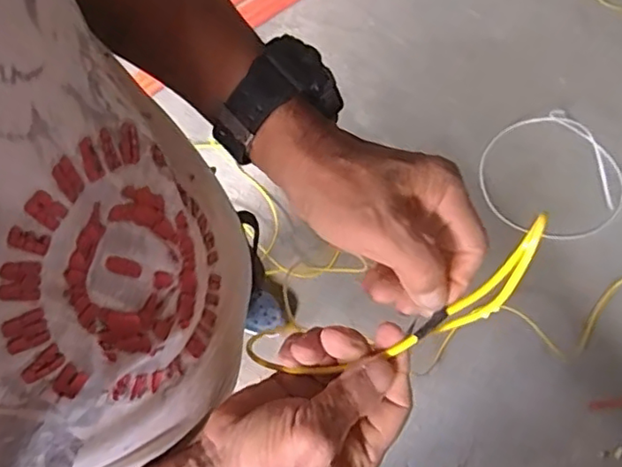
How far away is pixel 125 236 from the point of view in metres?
0.26

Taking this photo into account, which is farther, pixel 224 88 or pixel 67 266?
pixel 224 88

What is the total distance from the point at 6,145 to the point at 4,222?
0.03 metres

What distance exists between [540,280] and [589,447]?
0.36 metres

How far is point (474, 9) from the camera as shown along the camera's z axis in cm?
154.4

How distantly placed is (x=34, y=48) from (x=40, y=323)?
101mm

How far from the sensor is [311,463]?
10.99 inches

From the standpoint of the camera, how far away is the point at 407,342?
315mm

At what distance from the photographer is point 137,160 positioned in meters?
0.26

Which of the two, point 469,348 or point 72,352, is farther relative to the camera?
point 469,348

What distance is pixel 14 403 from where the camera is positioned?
0.22 metres

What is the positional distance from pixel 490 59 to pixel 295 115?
51.32 inches

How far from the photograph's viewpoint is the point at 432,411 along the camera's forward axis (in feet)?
4.22

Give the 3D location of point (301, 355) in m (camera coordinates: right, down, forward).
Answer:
(-0.005, 0.064, 0.316)

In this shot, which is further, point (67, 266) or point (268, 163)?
point (268, 163)

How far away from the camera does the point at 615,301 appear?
4.428 feet

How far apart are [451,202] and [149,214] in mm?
147

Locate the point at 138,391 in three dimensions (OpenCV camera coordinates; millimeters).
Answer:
(-80, 73, 272)

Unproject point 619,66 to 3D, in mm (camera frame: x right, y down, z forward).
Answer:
(721, -389, 1503)

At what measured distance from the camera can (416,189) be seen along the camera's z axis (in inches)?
11.89

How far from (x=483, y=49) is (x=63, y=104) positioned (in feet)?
4.70

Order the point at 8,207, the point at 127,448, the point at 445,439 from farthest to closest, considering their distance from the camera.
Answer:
the point at 445,439 > the point at 127,448 > the point at 8,207

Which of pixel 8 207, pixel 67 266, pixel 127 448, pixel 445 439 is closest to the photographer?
pixel 8 207
